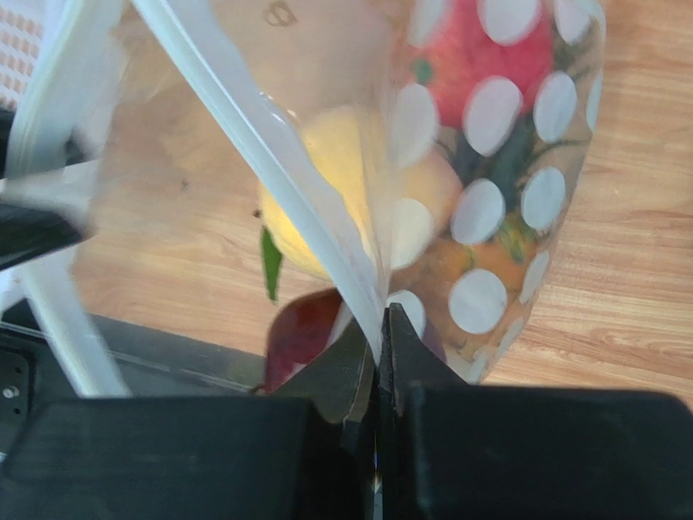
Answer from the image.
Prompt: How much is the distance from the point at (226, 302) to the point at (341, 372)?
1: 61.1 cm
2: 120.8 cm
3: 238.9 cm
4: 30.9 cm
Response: 4

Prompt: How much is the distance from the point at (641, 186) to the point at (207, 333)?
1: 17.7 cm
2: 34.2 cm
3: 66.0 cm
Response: 2

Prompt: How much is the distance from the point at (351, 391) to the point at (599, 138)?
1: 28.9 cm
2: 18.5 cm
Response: 1

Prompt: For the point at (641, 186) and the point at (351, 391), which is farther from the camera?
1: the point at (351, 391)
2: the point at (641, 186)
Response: 2

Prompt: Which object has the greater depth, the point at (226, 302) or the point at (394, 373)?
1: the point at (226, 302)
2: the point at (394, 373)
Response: 1

